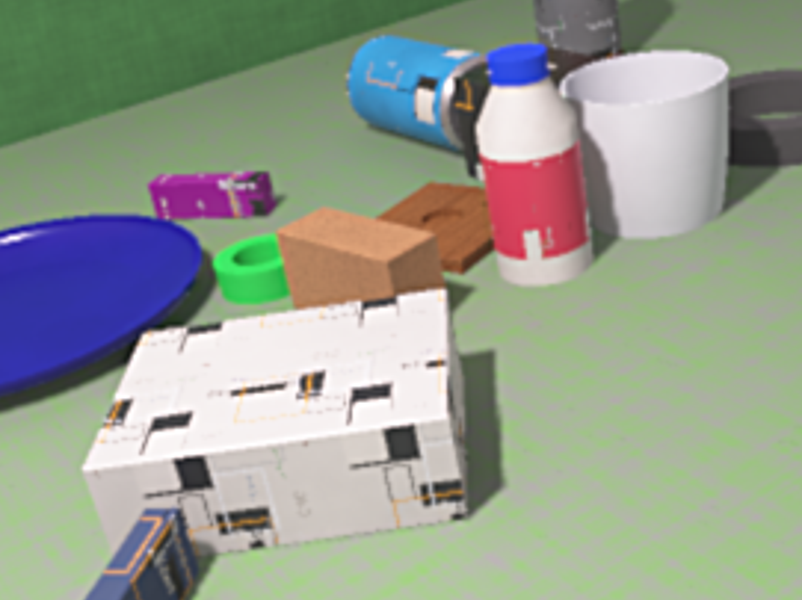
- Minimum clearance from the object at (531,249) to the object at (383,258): 0.04 m
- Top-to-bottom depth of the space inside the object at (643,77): 0.08 m
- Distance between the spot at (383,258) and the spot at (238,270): 0.12 m
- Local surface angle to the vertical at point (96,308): 90°
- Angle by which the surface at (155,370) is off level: 0°
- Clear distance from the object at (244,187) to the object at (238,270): 0.08 m
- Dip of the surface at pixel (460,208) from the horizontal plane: 6°
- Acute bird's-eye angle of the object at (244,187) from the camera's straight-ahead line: 66°
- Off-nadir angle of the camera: 64°
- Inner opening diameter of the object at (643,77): 0.09 m
